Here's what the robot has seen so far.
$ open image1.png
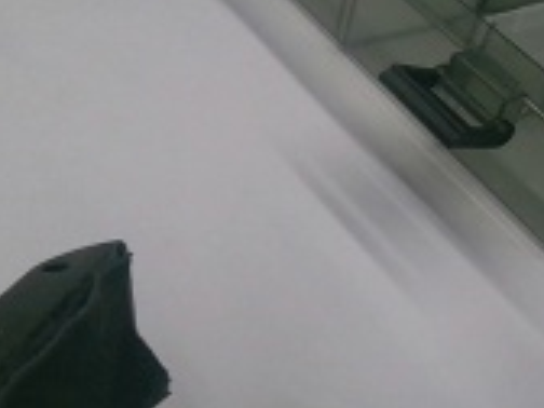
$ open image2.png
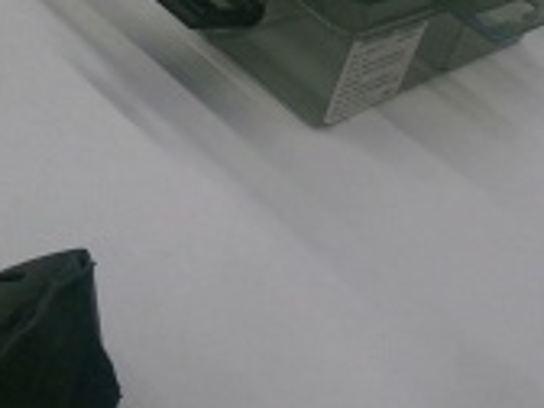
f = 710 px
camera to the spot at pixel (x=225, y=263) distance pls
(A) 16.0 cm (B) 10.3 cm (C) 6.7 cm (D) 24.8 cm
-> (A) 16.0 cm
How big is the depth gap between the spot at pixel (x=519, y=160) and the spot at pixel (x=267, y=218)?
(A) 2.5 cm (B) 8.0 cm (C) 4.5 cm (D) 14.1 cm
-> (C) 4.5 cm
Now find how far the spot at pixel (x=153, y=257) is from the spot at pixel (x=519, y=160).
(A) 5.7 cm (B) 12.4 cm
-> (B) 12.4 cm
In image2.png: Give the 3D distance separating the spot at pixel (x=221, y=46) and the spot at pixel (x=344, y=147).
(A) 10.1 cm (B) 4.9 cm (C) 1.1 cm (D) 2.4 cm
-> (B) 4.9 cm
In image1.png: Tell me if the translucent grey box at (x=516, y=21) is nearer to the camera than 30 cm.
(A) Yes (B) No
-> (A) Yes
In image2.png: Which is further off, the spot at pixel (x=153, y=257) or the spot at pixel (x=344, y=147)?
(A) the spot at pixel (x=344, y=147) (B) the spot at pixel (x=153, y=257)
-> (A) the spot at pixel (x=344, y=147)
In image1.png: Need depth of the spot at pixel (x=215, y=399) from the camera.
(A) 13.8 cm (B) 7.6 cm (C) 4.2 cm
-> (A) 13.8 cm
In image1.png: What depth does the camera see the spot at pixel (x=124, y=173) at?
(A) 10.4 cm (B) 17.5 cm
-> (B) 17.5 cm
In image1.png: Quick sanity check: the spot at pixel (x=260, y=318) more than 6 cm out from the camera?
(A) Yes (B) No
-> (A) Yes
